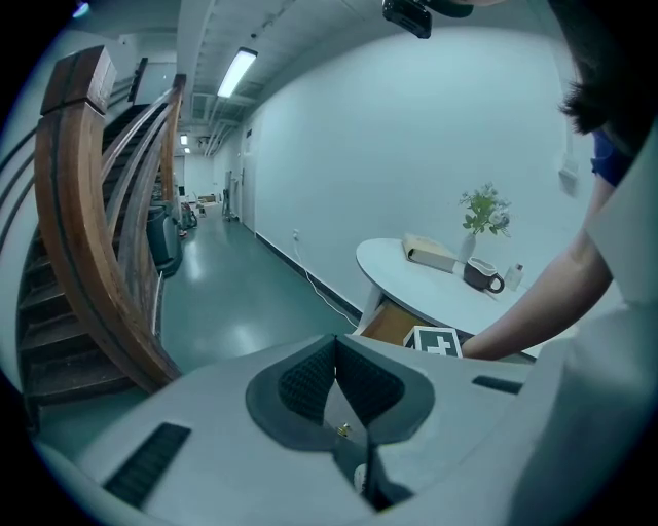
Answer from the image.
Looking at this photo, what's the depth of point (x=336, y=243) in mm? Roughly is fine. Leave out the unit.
1199
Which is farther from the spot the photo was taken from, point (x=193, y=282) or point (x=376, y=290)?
point (x=193, y=282)
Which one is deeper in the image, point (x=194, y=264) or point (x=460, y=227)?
point (x=194, y=264)
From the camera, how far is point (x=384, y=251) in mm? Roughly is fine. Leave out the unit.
498
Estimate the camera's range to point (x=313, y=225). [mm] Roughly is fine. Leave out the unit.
1355
